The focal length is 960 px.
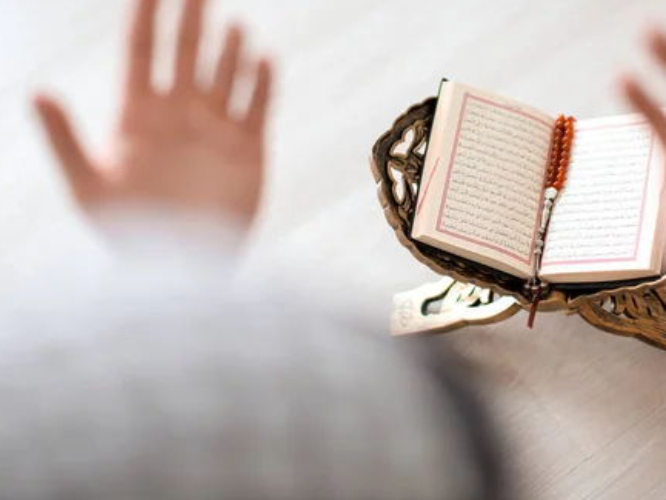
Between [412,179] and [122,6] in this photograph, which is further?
[122,6]

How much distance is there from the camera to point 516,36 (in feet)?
6.21

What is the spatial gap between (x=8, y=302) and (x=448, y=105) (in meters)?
1.07

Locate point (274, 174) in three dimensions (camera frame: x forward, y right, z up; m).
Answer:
(1.83, -0.11, 0.14)

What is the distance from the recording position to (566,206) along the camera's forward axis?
1339 millimetres

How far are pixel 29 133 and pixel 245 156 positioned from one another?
4.42 feet

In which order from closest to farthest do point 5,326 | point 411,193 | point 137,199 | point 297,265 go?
1. point 5,326
2. point 137,199
3. point 411,193
4. point 297,265

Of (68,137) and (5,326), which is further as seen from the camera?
(68,137)

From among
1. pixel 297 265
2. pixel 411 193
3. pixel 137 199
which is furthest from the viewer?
pixel 297 265

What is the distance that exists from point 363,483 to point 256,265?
4.68ft

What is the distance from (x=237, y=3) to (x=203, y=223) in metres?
1.58

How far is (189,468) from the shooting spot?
1.01ft

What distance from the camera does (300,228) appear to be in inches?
70.6

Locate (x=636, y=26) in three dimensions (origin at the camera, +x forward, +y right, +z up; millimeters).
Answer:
(1865, 594, 437)

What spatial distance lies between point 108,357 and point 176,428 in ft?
0.11

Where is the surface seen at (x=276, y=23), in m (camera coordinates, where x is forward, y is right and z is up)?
(1.97, -0.12, 0.47)

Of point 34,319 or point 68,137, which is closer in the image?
point 34,319

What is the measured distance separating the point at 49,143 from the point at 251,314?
37 cm

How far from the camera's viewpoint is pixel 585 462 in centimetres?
151

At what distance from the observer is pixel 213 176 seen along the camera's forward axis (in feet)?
2.07

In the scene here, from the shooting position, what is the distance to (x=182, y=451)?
1.02 feet

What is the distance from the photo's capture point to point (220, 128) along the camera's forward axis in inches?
27.5

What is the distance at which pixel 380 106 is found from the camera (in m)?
1.87
